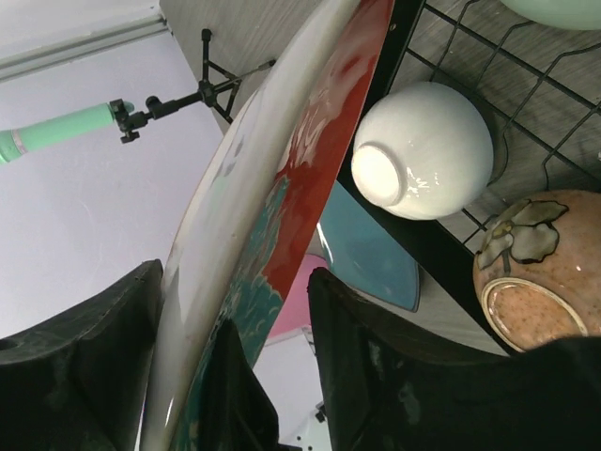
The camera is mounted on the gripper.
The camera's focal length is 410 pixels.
**Question:** In camera depth, does carrying the plate near x=371, y=263 to the white bowl near x=421, y=162 take it farther from the lens or closer to the lens?
A) closer B) farther
**Answer:** A

**Question:** fingertips to the left of the white bowl near x=421, y=162?
A) Yes B) No
**Answer:** A

**Question:** To place the plate near x=371, y=263 at the brown bowl near x=557, y=257, which direction across the image would it travel, left or right?
A) left B) right
**Answer:** B

**Question:** Would getting the brown bowl near x=557, y=257 to the plate near x=371, y=263 involve moving it closer to the camera or farther from the camera?
A) farther B) closer
**Answer:** A

**Question:** Should the brown bowl near x=557, y=257 go down or up in the frame in order to reach the white bowl near x=421, y=162?
A) down B) up
**Answer:** B

